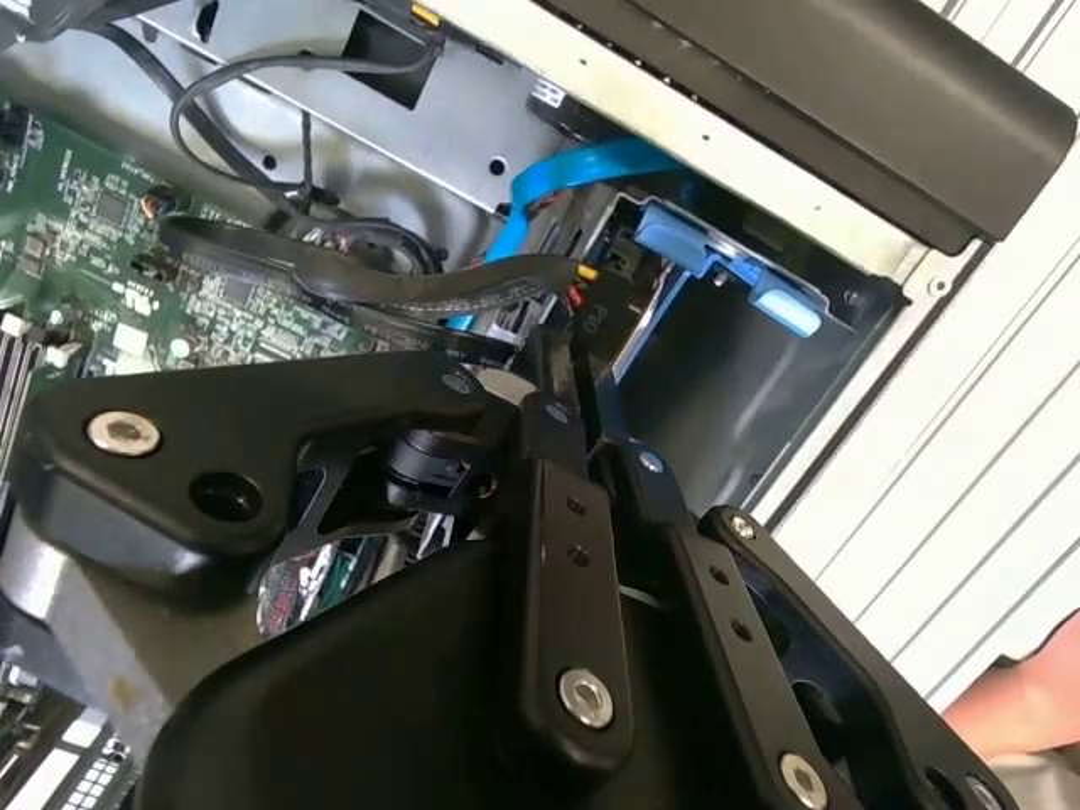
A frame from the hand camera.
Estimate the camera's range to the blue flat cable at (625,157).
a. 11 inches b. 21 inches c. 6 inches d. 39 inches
c. 6 inches
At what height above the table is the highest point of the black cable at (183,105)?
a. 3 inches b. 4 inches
b. 4 inches
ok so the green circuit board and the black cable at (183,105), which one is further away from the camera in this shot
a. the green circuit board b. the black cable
a. the green circuit board
